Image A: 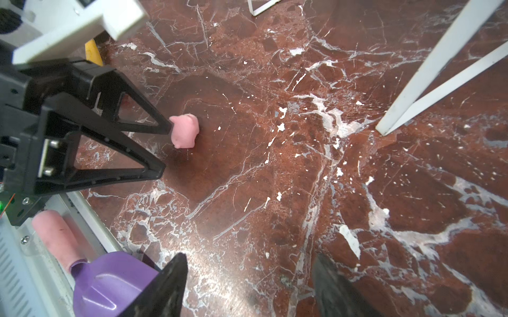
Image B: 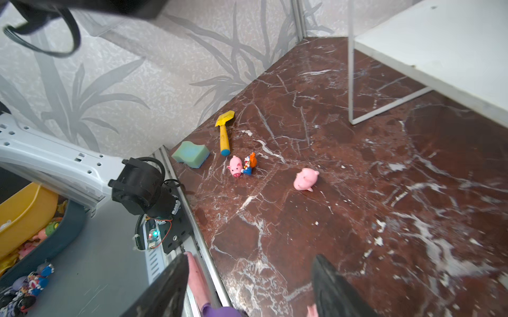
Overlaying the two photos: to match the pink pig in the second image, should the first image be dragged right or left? right
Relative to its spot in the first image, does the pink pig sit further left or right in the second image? right
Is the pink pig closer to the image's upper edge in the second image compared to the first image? no
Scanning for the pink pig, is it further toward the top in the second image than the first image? no
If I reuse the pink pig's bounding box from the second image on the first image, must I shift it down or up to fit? up
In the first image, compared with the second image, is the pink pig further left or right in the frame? left
